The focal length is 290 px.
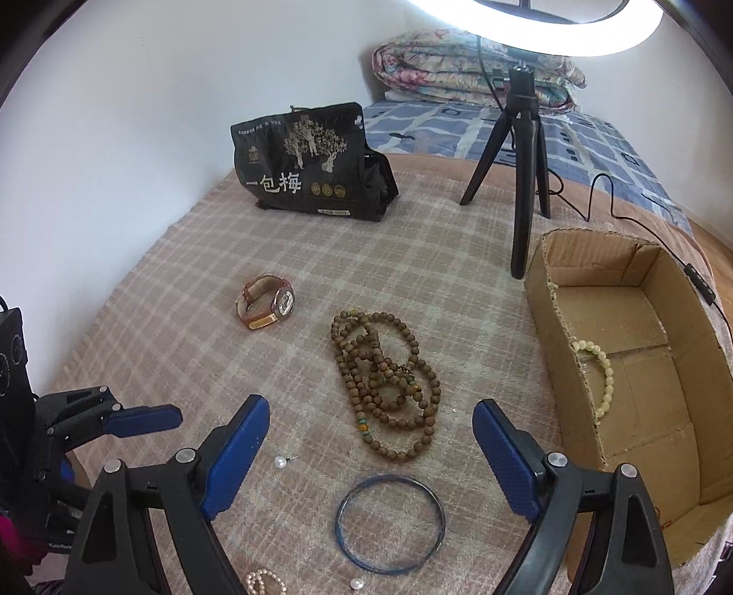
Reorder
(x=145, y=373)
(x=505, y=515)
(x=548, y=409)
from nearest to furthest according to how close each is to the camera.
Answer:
(x=505, y=515), (x=548, y=409), (x=145, y=373)

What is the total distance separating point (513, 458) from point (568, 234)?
20.0 centimetres

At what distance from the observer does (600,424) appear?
0.454 ft

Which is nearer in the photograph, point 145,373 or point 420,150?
point 145,373

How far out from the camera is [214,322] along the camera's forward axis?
0.900 feet

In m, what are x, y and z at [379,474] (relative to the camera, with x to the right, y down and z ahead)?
(0.008, 0.114, 0.159)

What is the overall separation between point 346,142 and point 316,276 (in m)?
0.153

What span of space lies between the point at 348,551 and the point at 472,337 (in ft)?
0.598

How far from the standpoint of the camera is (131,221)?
393 mm

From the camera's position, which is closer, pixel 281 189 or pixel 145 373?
pixel 145 373

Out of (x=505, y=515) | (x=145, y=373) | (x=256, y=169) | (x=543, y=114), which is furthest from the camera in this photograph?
(x=543, y=114)

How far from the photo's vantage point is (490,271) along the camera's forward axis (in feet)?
0.844

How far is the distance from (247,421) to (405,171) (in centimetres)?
42.5

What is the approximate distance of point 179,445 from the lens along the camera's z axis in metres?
0.190

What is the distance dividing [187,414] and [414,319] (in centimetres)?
22.4

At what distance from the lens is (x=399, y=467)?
0.525 feet

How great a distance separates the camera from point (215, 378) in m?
0.229

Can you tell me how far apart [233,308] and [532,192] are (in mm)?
323

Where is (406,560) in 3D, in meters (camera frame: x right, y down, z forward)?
(0.024, 0.159, 0.117)

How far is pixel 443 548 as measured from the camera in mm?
118

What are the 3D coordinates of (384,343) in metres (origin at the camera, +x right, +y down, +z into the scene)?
(0.015, 0.037, 0.226)

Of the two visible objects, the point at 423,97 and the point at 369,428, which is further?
the point at 423,97

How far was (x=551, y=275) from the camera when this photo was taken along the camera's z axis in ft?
0.723
